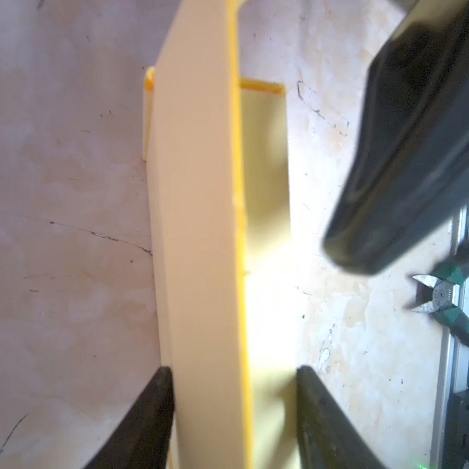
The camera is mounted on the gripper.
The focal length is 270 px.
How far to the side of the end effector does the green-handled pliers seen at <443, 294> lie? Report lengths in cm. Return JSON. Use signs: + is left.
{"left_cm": -20.3}

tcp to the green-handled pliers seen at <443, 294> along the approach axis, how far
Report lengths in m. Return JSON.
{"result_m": 0.139}

